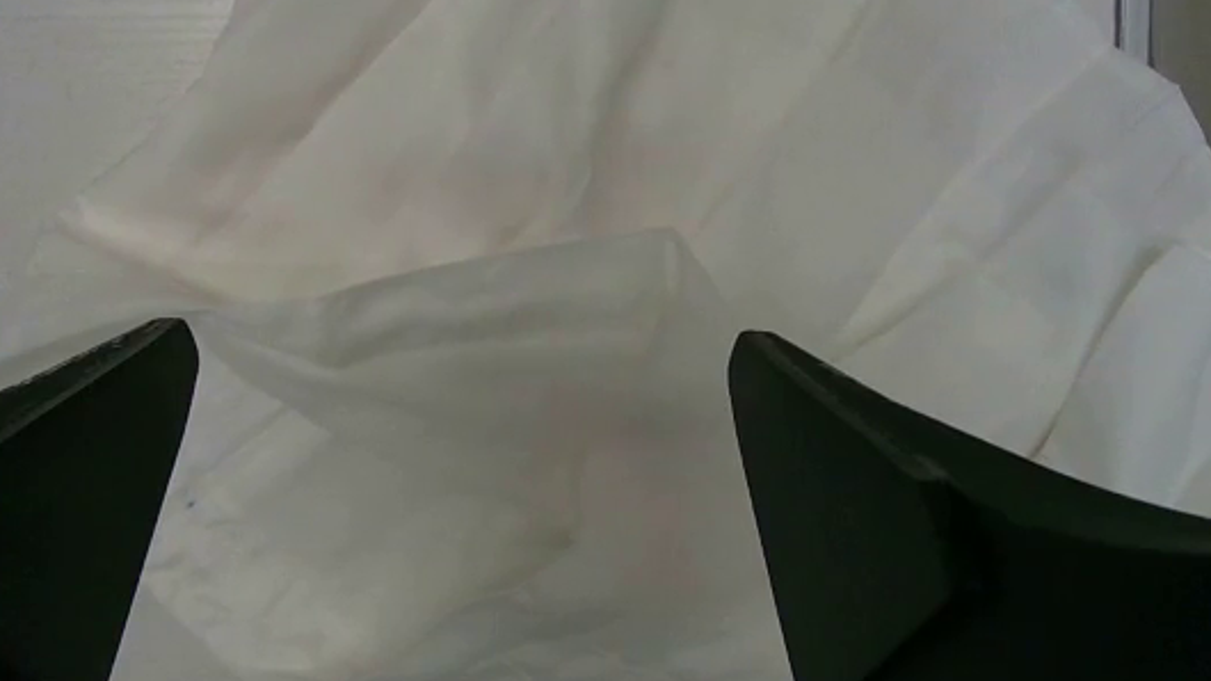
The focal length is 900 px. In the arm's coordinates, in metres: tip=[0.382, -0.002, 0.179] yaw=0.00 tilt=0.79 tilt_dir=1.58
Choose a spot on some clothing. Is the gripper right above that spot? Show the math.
Clothing: pixel (679, 101)
Where the gripper would land: (480, 257)
Gap right in the picture ≈ 0.068 m
Gap up in the picture ≈ 0.053 m
Picture right, in the arm's axes = (cos(yaw), sin(yaw)) = (cos(0.00), sin(0.00)) = (1.000, 0.000)
Picture up, in the arm's axes = (-sin(yaw), cos(yaw)) = (0.000, 1.000)
Move = gap right * picture right + gap up * picture up = 0.068 * (1.000, 0.000) + 0.053 * (0.000, 1.000) = (0.068, 0.053) m
Goal = tip + move = (0.382, -0.002) + (0.068, 0.053) = (0.450, 0.051) m
Distance to move = sqrt(0.068^2 + 0.053^2) = 0.086 m
Lined up (within 0.02 m)? 0.086 >= 0.02, so no
